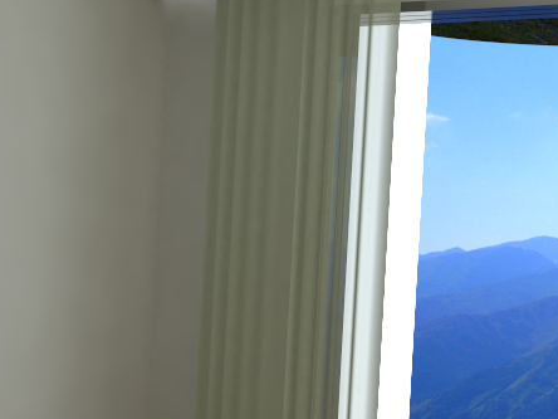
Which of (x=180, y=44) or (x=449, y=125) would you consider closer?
(x=180, y=44)

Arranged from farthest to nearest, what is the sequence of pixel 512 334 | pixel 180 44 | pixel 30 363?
pixel 512 334, pixel 180 44, pixel 30 363

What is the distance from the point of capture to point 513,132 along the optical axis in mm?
11066

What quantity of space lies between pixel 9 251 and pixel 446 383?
6.67 m

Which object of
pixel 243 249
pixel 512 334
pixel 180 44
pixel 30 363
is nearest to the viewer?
pixel 30 363

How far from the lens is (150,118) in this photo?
5.93 m

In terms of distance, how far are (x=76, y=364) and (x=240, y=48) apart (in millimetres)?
1747

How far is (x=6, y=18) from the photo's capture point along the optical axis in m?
5.04

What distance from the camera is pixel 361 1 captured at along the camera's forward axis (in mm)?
5382

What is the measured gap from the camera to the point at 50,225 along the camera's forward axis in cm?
527

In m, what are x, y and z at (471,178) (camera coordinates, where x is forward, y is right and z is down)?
(11.05, 1.92, -0.32)

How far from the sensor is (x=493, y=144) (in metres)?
11.1

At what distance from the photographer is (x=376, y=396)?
5.12m

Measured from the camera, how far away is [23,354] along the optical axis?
5112mm

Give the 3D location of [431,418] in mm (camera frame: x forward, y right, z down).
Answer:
(10851, 1505, 2064)

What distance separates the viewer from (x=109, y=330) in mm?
5645

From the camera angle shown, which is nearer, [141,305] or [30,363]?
[30,363]

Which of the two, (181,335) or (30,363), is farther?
(181,335)

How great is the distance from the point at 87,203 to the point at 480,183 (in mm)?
6270

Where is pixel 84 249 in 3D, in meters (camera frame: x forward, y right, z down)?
(5.48, -0.92, 0.20)

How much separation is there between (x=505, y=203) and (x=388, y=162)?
19.9 ft

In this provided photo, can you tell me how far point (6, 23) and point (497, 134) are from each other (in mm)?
6888

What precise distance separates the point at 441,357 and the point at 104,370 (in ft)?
19.3
